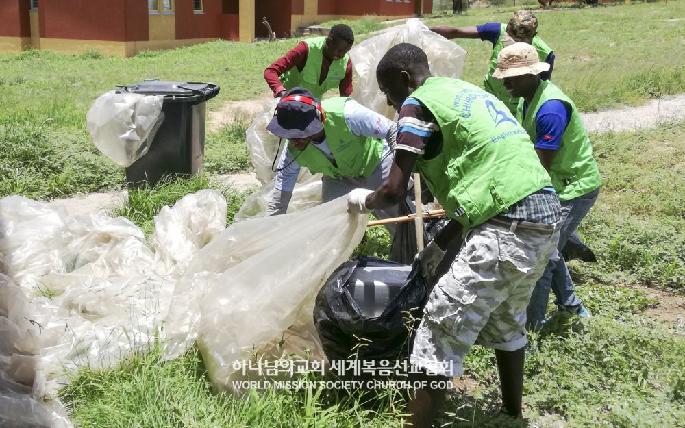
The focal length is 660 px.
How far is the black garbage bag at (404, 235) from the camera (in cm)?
350.0
